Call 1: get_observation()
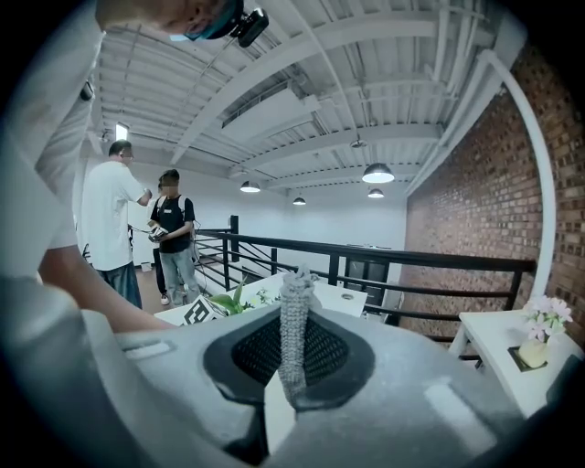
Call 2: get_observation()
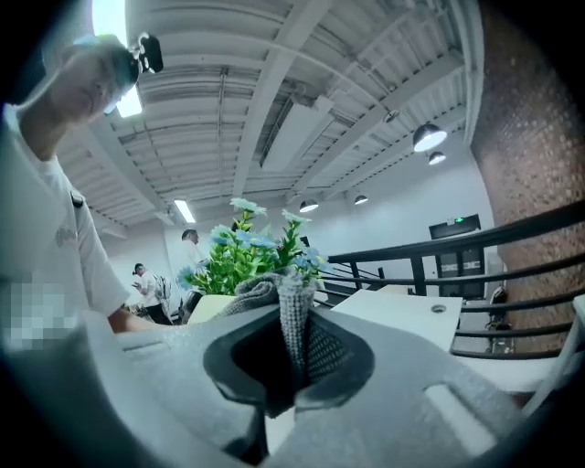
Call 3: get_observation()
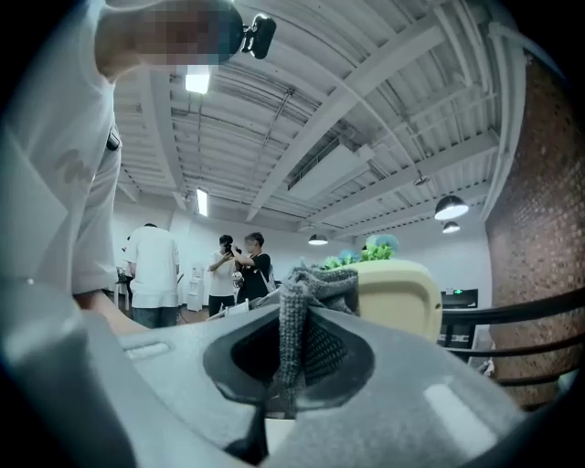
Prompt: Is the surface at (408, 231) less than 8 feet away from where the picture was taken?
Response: No

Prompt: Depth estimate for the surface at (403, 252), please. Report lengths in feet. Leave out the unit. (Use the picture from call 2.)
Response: 2.3

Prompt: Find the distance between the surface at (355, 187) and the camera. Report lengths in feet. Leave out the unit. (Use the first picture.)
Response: 18.7

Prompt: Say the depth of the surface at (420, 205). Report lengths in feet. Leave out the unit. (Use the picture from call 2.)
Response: 13.5

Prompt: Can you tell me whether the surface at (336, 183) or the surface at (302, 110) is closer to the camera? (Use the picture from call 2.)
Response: surface at (302, 110)

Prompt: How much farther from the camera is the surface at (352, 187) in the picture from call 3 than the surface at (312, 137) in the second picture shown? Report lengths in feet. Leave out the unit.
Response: 3.3

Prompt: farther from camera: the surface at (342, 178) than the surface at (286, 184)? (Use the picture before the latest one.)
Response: Yes

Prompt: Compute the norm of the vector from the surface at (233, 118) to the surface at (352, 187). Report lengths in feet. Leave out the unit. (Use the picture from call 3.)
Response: 8.6

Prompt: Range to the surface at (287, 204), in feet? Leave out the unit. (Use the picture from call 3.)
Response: 12.6

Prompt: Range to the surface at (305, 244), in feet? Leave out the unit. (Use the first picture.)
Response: 3.6

